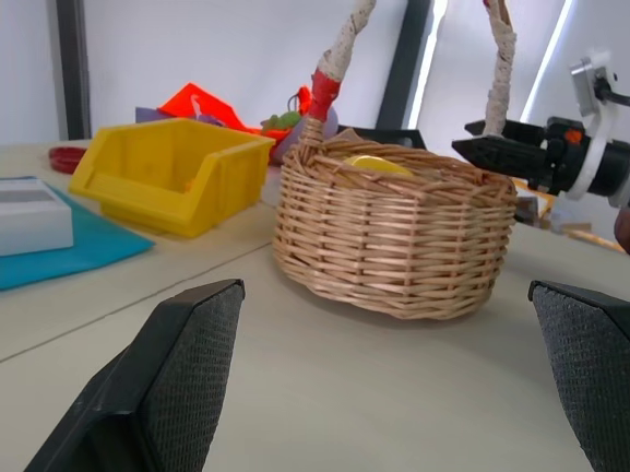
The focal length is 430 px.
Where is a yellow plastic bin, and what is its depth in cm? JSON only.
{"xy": [176, 175], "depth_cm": 50.5}
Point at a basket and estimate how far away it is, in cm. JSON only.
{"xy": [396, 245], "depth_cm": 29.0}
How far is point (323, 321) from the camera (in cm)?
31.0
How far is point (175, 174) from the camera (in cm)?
50.4
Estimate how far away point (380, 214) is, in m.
0.286
